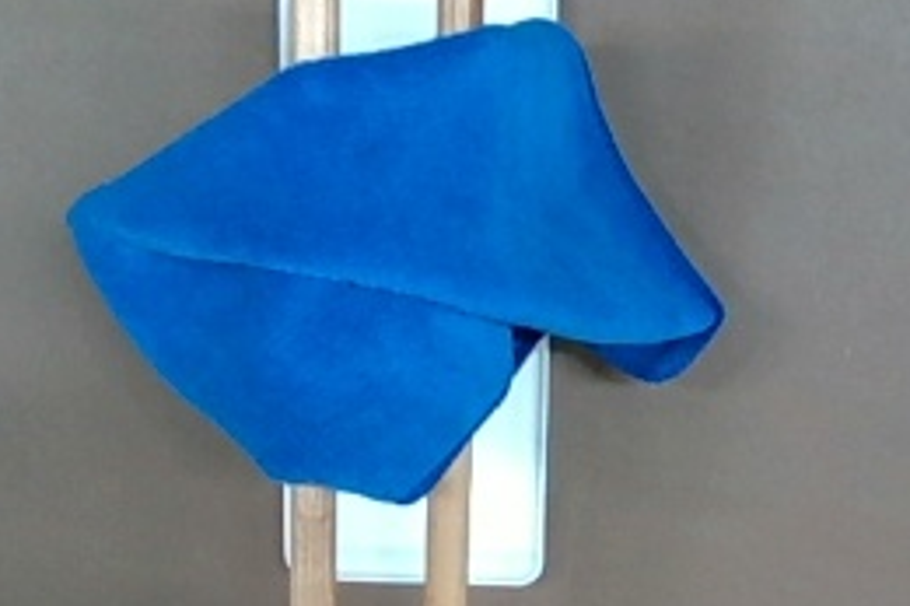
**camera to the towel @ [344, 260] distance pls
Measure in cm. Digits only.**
40.0

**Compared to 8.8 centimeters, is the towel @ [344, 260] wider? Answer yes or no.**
Yes

